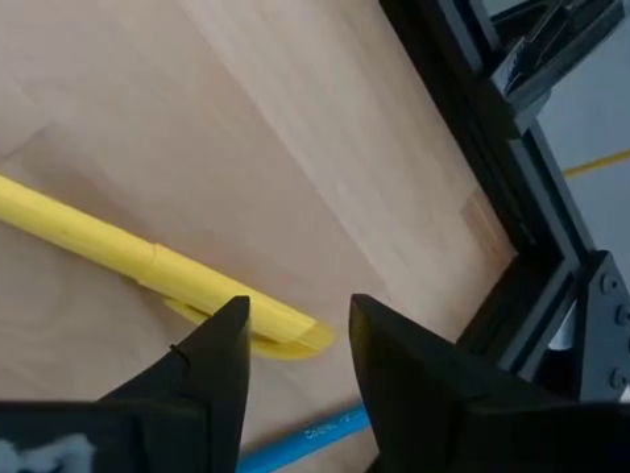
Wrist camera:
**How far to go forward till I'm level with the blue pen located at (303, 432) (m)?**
0.015 metres ahead.

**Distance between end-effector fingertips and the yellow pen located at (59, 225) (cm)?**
About 6.2 centimetres straight-line.

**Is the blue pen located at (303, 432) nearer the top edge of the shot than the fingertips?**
No.

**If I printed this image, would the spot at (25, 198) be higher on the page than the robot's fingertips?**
Yes.

